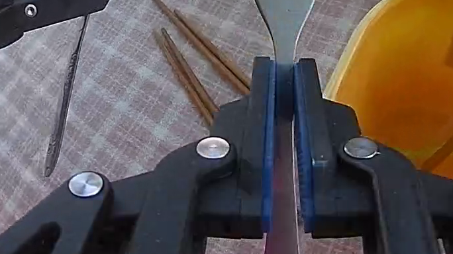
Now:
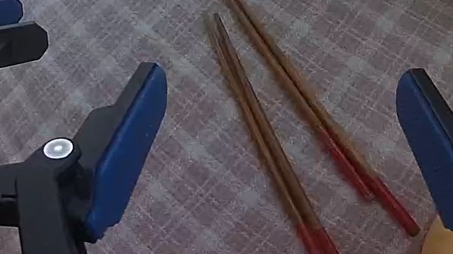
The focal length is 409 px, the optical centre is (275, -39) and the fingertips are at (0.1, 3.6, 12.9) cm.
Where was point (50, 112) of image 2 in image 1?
[47, 133]
